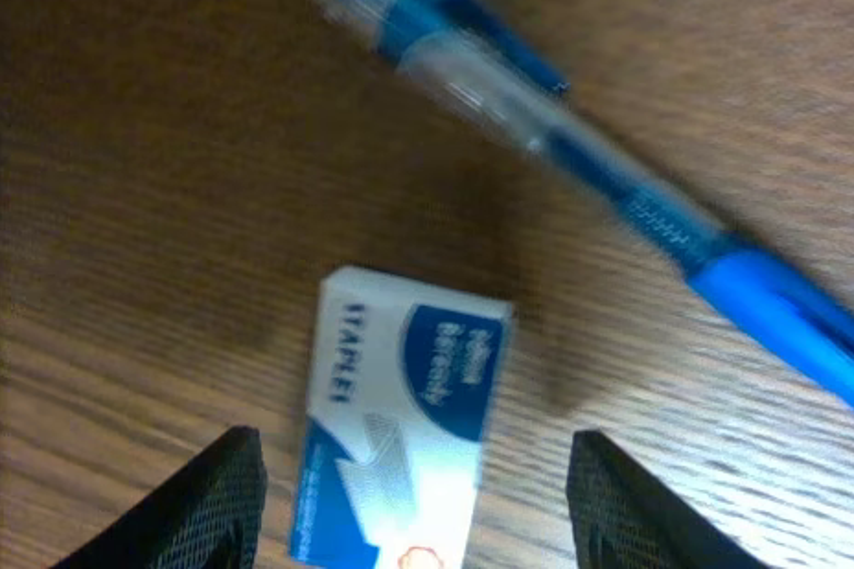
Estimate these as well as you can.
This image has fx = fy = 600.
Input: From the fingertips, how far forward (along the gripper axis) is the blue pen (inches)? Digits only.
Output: 1.1
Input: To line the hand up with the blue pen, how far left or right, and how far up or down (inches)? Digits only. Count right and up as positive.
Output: [-0.1, 2.5]
